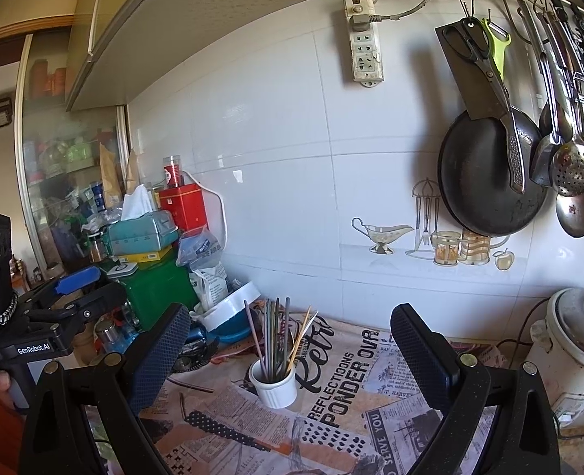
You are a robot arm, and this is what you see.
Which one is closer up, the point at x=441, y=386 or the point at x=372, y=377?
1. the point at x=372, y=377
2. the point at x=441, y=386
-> 2
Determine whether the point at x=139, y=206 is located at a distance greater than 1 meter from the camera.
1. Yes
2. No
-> 2
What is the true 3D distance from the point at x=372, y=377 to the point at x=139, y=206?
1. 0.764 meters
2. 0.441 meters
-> 1
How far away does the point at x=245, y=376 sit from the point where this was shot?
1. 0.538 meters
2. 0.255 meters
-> 1
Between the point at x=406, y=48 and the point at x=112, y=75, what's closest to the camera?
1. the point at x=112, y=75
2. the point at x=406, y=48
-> 2
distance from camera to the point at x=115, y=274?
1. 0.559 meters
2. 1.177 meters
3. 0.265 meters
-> 1
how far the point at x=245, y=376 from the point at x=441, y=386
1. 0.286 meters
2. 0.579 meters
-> 2
